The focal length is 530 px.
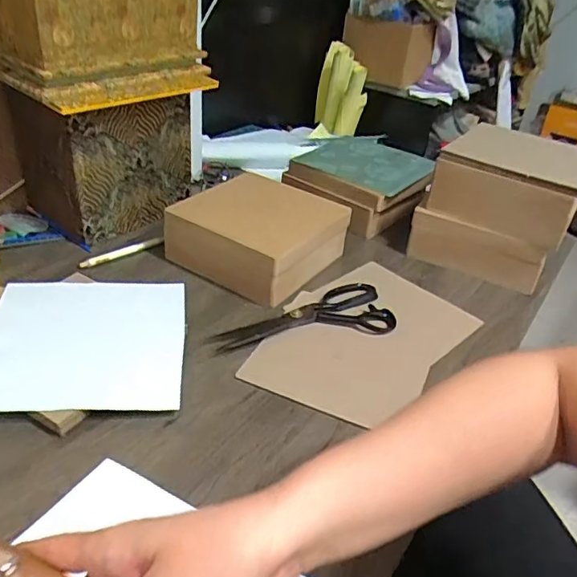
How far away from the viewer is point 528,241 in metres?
0.737

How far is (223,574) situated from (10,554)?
122mm

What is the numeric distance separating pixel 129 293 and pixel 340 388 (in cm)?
30.5

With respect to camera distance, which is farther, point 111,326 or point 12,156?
point 12,156

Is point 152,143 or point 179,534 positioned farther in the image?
point 152,143

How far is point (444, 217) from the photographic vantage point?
77.4 cm

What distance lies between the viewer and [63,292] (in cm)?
63.7

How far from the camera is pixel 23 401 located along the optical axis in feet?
1.645

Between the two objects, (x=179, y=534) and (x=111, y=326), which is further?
(x=111, y=326)

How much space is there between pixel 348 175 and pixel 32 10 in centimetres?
50.2

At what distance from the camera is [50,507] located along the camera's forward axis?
439 millimetres

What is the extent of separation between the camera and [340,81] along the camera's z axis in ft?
4.781

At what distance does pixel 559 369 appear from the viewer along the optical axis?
35.8 cm

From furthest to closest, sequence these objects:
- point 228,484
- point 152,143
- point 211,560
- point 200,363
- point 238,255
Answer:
1. point 152,143
2. point 238,255
3. point 200,363
4. point 228,484
5. point 211,560

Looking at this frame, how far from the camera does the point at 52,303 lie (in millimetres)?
616

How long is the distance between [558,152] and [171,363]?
65.7 cm

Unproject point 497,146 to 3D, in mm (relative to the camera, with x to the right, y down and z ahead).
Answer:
(298, -203, 755)

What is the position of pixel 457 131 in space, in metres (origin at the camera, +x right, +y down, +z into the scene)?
(0.570, -0.532, 1.789)

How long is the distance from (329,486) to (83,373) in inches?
13.64

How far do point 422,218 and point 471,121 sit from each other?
123.7 centimetres

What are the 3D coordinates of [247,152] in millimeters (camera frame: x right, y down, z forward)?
(-81, -269, 1051)

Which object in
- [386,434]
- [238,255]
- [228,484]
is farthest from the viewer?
[238,255]

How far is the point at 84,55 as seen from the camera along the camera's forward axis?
645 mm
